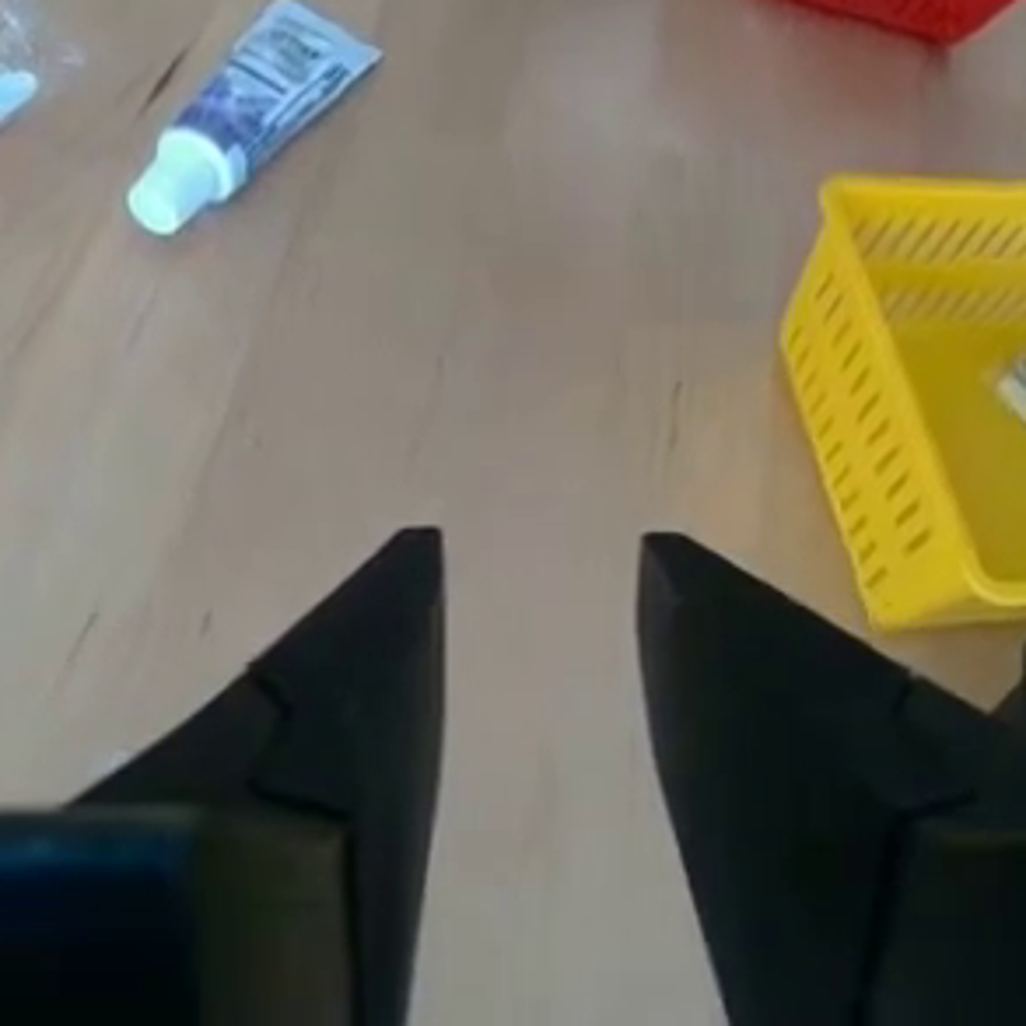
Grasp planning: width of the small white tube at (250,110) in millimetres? 27 mm
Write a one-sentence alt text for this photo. An open black gripper reaches over a wooden surface with a small tube and brightly coloured baskets around it.
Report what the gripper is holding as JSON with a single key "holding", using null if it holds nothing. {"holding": null}
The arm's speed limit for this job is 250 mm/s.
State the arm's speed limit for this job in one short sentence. The arm's speed limit is 250 mm/s.
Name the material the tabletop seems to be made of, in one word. Wood
